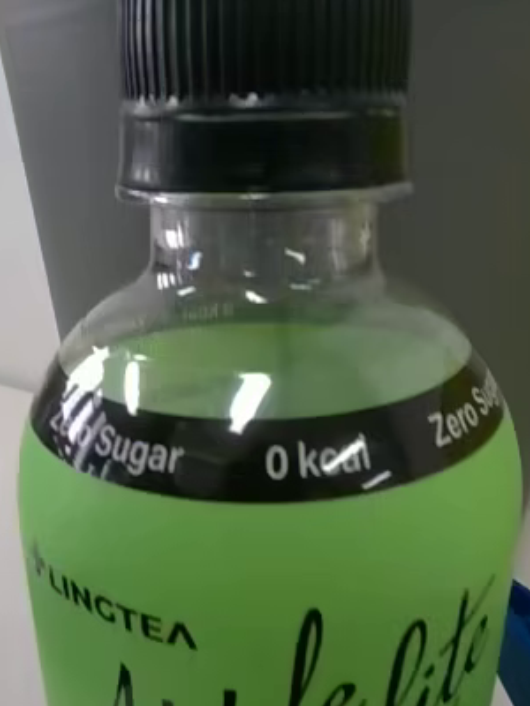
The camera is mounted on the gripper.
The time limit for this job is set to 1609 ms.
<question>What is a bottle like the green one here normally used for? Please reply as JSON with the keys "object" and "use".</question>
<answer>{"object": "bottle", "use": "holding a drink"}</answer>
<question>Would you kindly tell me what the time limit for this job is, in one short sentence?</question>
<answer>The time limit for this job is 1609 ms.</answer>
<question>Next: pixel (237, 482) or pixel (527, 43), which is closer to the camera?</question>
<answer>pixel (237, 482)</answer>
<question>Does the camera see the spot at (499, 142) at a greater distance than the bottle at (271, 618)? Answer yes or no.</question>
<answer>Yes</answer>
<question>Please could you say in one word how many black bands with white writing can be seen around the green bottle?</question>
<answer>One</answer>
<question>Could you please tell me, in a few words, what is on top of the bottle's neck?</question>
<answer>A black ribbed cap</answer>
